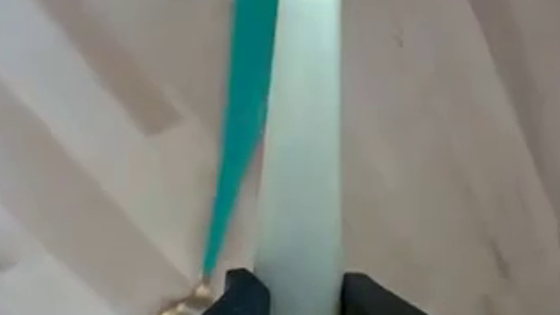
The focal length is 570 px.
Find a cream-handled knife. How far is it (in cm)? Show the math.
Pixel: (298, 182)
Endpoints: (259, 197), (338, 197)
Apparent size = 338 - 259 = 79 px
True size: about 1.6 cm
Distance from the camera = focal length * true size / apparent size = 570 * 1.6 / 79 = 11.5 cm
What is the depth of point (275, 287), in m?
0.11
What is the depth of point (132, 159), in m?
0.21
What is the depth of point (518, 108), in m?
0.17
